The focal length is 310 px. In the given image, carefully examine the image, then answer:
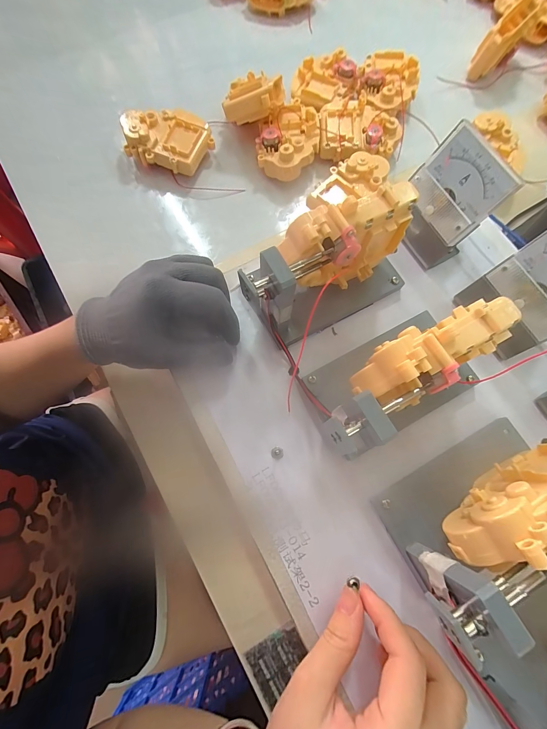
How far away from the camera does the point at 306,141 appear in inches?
14.62

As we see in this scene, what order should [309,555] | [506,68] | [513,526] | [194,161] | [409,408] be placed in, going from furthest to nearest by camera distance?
[506,68] > [194,161] > [409,408] > [309,555] > [513,526]

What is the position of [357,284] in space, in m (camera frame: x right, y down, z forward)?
(0.069, -0.065, 0.261)

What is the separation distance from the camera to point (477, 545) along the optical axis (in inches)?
6.35

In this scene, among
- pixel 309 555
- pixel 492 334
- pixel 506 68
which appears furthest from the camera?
pixel 506 68

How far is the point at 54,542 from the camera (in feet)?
0.84

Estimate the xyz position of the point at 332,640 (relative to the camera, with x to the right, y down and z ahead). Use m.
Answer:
(0.034, 0.159, 0.177)

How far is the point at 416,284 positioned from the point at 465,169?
3.35 inches

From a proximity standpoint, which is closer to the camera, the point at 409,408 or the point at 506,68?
the point at 409,408

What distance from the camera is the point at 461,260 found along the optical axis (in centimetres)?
28.5

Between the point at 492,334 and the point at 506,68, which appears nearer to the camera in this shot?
the point at 492,334

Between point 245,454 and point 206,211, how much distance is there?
0.30 meters

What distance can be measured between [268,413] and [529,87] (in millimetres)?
593

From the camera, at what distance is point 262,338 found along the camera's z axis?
0.839 feet

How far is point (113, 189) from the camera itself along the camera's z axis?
367 mm

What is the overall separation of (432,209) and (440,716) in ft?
1.02

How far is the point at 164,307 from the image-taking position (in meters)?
0.21

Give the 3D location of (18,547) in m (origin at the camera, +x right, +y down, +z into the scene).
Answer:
(-0.189, 0.136, 0.228)

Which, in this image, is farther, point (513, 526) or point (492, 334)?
point (492, 334)

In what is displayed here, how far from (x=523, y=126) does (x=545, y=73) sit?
0.330 feet

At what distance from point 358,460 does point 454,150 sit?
0.778 ft

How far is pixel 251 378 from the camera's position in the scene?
0.25 meters

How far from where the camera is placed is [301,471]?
22.7cm
